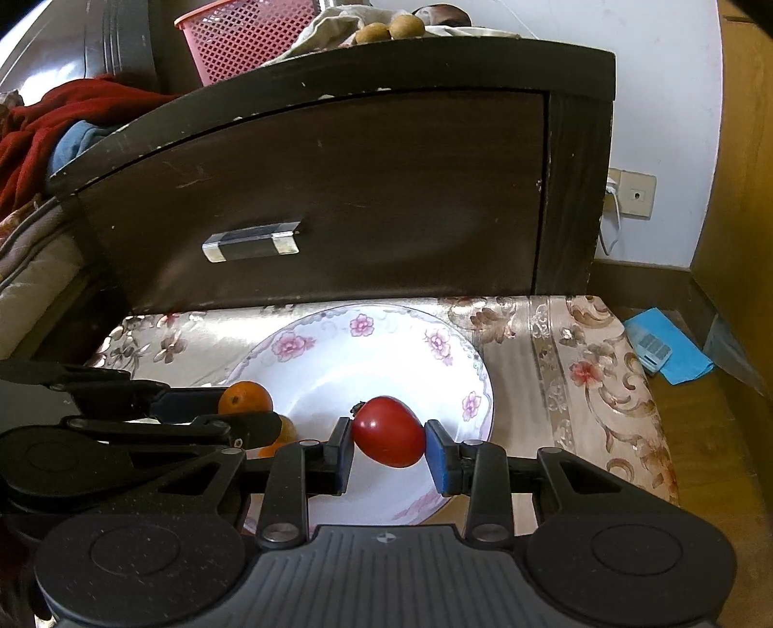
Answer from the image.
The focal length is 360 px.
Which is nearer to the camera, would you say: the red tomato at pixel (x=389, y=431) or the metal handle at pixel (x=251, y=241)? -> the red tomato
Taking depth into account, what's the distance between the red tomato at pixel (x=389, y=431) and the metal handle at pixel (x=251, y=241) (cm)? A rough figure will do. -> 20 cm
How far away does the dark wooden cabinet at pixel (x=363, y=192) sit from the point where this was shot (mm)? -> 243 mm
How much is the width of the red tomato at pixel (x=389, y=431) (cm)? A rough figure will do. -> 3 cm
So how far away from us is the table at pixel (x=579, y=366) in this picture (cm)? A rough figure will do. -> 24 cm
